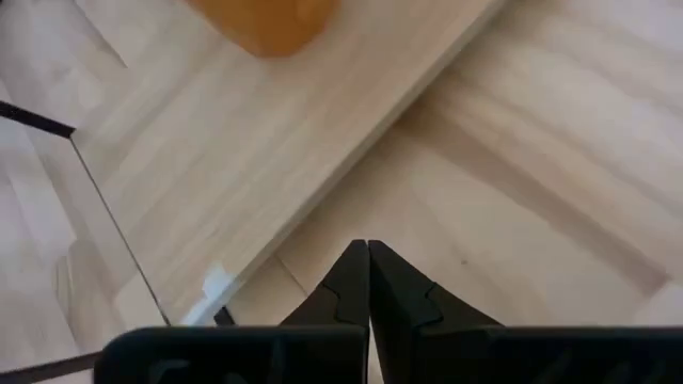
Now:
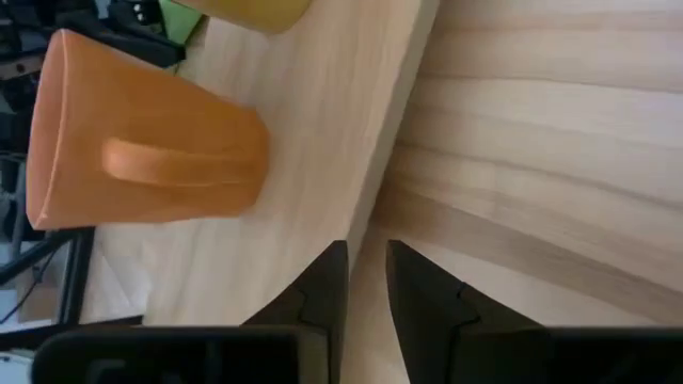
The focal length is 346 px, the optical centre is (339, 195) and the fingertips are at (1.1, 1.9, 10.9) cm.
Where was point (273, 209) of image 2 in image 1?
[304, 78]
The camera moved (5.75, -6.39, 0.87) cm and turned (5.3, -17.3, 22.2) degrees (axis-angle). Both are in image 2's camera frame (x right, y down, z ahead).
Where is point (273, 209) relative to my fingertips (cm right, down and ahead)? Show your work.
Match in image 1: (304, 78)
Lens distortion: small
Corrected for the turn = (304, 78) rotated by (-5.3, 17.3, -22.2) degrees = (372, 114)
Parallax in x = 372 - 273 = 99 px
Pixels from centre = 372 - 339 = 33 px
Depth = (focal length × move right - pixels from centre × move ahead) / parallax = (346 × 5.75 - 33 × 0.87) / 99 = (1989.5 - 28.71) / 99 = 1960.79 / 99 = 19.8 cm
Right of the camera = (x - centre x) × depth / focal length = (273 - 339) × 19.8 / 346 = -3.8 cm
Down from the camera = (y - centre y) × depth / focal length = (209 - 195) × 19.8 / 346 = 0.8 cm
Offset = (right, down, depth) - fingertips = (-3.8, 0.8, 19.8) - (1.1, 1.9, 10.9) = (-4.9, -1.1, 8.9) cm
Would the fingertips close on that exact spot? no
